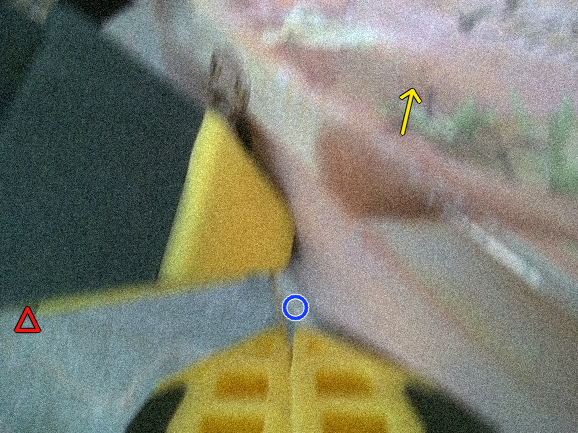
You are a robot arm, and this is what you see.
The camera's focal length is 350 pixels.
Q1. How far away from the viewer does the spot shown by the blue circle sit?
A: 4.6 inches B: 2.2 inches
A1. A

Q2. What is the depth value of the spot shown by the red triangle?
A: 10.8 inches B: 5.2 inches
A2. A

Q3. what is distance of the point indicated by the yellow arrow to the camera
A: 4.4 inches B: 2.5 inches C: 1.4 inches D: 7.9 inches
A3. B

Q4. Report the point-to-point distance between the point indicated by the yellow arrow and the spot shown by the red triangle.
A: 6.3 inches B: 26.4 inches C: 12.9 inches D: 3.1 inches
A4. C

